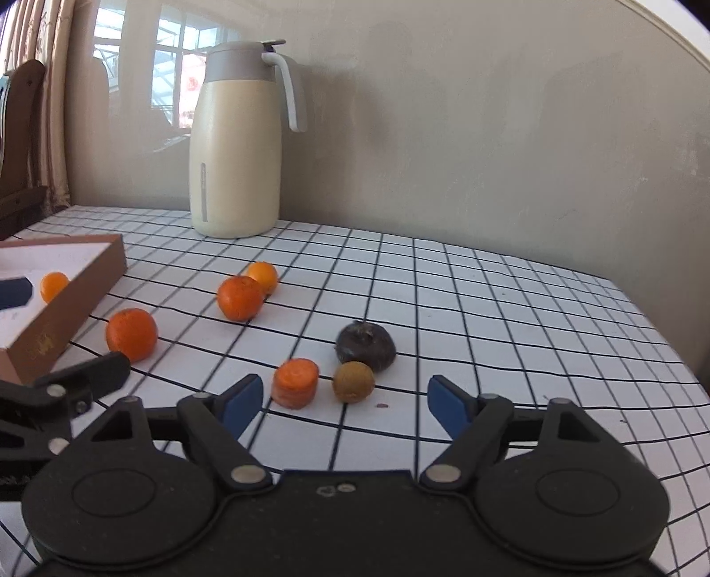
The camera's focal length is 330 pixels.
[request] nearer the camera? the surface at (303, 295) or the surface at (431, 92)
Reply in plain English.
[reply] Of the surface at (303, 295) and the surface at (431, 92), the camera is closer to the surface at (303, 295).
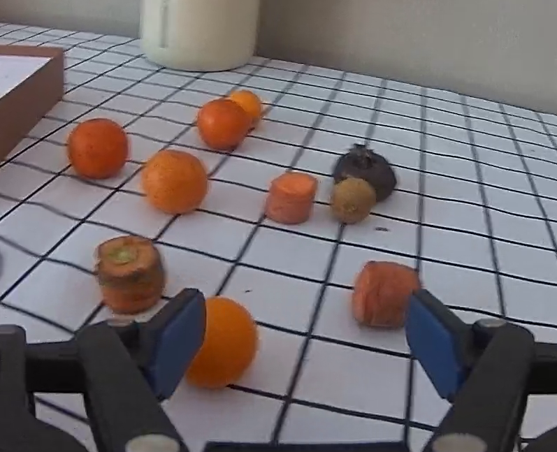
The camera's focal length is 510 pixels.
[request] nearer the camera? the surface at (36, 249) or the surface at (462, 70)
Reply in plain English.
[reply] Of the surface at (36, 249) and the surface at (462, 70), the camera is closer to the surface at (36, 249).
